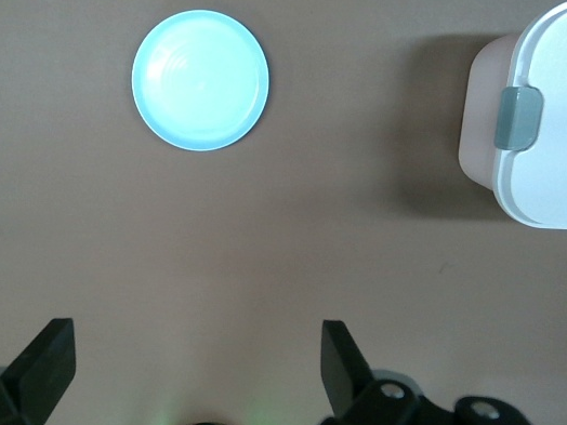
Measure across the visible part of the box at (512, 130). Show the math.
Actual size ≈ 20.4 cm
Edge pixels: (512, 35), (512, 216)
Apparent size = 216 - 35 = 181 px
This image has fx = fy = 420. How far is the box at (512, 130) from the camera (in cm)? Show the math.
Distance = focal length × actual size / apparent size = 420 × 20.4 / 181 = 47.3 cm
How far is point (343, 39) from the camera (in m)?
0.564
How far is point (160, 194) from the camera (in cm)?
62.0
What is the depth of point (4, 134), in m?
0.609
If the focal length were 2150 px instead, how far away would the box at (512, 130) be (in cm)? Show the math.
Distance = focal length × actual size / apparent size = 2150 × 20.4 / 181 = 242.3 cm
